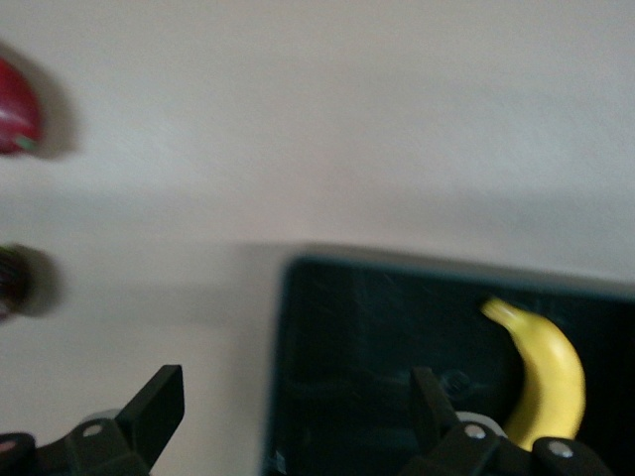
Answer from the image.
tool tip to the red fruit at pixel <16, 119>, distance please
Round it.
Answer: 27 cm
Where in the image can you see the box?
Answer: <377, 336>
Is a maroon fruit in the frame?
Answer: Yes
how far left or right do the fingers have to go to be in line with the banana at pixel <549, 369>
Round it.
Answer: Right: 19 cm
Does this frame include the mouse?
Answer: No
